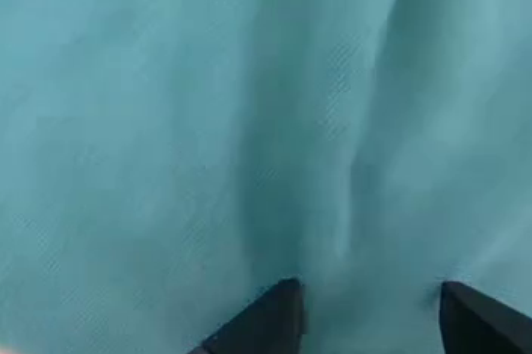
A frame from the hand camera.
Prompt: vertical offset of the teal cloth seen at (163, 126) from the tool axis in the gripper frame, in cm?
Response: 3.8 up

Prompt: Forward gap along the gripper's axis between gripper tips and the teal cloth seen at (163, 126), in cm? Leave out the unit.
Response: 1.8

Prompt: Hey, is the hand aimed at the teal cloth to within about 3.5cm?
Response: no

